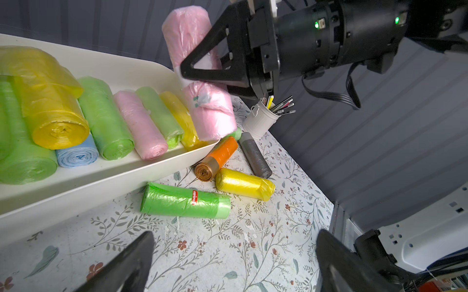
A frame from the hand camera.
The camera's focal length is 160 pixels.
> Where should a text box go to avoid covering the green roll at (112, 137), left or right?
right
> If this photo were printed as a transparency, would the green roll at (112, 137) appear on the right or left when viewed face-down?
right
